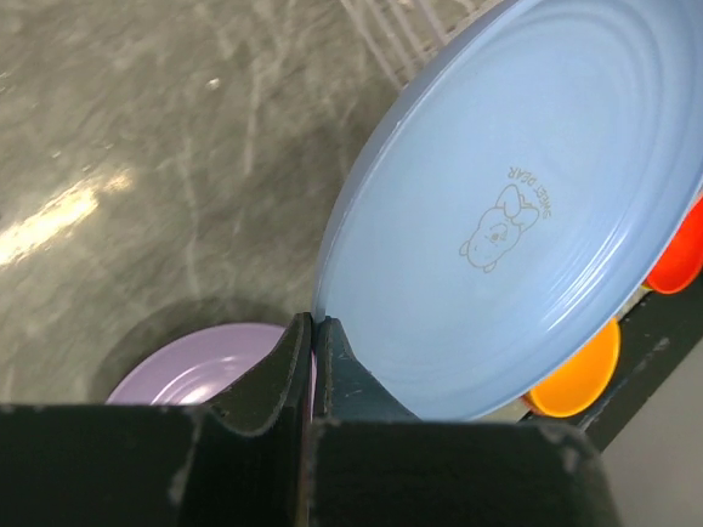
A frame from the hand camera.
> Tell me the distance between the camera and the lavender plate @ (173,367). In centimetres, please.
31.6cm.
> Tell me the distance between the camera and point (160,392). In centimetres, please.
32.0cm.
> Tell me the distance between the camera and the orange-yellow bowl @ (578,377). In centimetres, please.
46.0cm.
